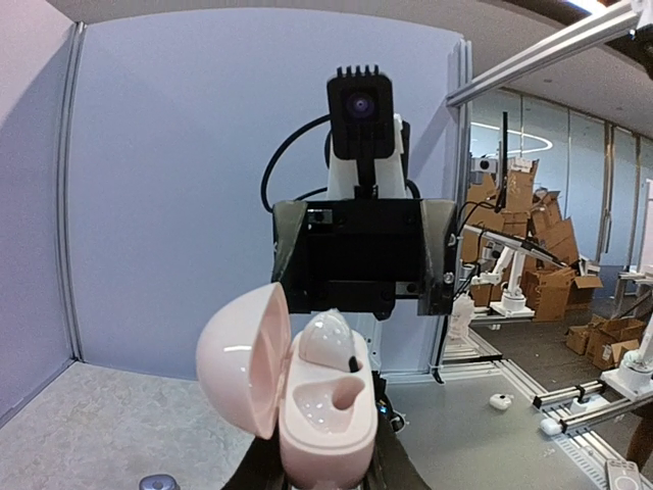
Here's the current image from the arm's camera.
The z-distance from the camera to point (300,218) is 19 cm.
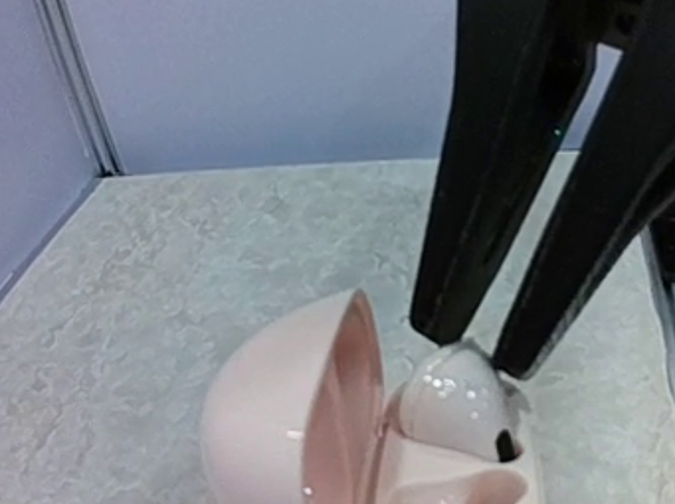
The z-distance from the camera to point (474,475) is 8 cm.
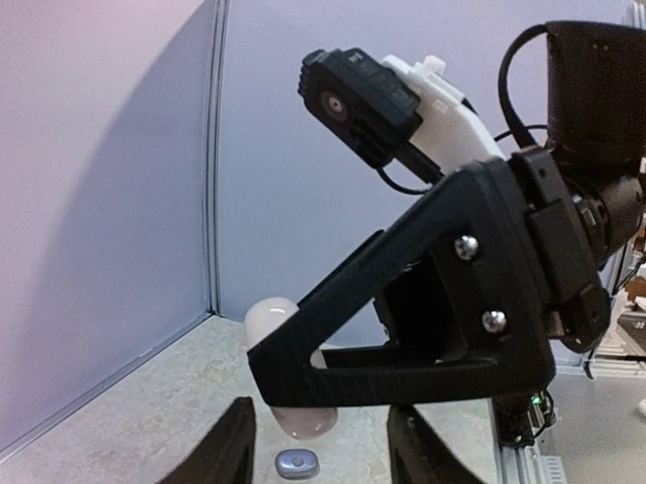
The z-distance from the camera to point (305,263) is 84 cm.
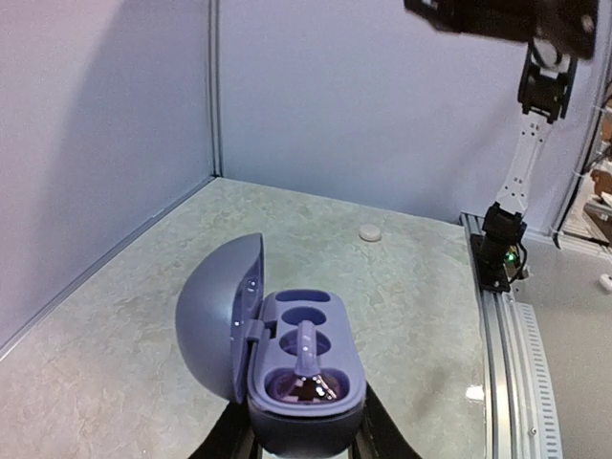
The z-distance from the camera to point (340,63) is 73 cm.
